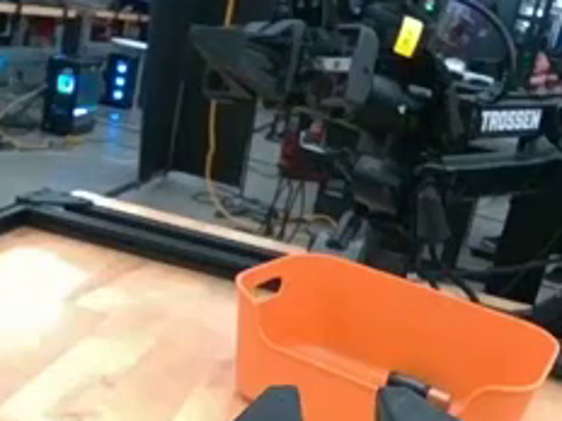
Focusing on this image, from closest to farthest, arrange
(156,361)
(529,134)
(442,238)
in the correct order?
(156,361)
(442,238)
(529,134)

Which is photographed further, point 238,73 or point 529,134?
point 529,134

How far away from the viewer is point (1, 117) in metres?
4.44

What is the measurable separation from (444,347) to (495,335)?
0.04 meters

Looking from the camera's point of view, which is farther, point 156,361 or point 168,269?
point 168,269

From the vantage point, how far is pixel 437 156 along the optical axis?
2.340ft

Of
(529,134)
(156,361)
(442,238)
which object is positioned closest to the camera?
(156,361)

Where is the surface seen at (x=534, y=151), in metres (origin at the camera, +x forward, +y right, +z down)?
(0.834, 0.265, -0.061)

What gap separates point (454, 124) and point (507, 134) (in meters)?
0.11

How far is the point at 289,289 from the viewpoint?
601 millimetres

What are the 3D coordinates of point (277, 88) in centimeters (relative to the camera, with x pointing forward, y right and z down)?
(58.3, -0.3, -8.8)

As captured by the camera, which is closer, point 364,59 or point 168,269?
point 364,59

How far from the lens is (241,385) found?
0.53 meters

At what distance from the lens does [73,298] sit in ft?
2.05

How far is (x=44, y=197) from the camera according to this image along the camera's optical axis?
0.82 meters

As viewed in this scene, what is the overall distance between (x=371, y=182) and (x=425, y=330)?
0.542ft

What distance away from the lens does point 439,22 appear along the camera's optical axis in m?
0.69

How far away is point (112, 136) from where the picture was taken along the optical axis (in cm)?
488.2

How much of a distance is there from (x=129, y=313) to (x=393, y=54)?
30.2 cm

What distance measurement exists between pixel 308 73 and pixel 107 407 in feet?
0.91

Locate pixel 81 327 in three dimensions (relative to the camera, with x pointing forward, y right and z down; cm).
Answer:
(57.8, -14.9, 8.8)

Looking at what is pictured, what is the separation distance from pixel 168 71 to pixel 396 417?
146.52 inches

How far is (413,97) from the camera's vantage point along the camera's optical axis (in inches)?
26.56
